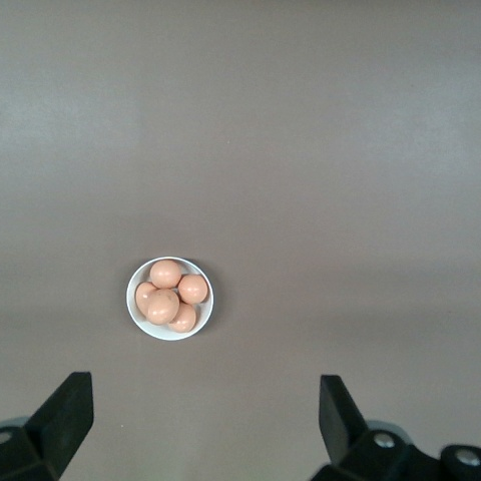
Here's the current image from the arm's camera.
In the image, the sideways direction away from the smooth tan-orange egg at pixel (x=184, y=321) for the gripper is right.
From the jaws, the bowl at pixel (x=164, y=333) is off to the left as seen in the photo.
